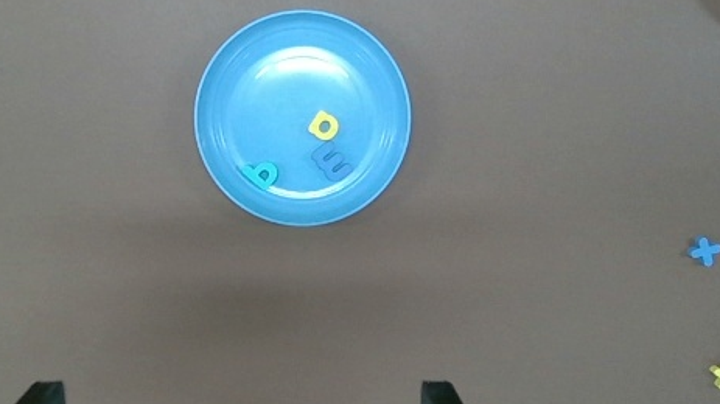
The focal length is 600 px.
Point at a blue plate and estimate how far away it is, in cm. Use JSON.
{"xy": [300, 98], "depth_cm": 56.6}
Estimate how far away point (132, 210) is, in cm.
58.8
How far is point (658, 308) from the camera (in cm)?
59.2
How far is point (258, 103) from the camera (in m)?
0.566
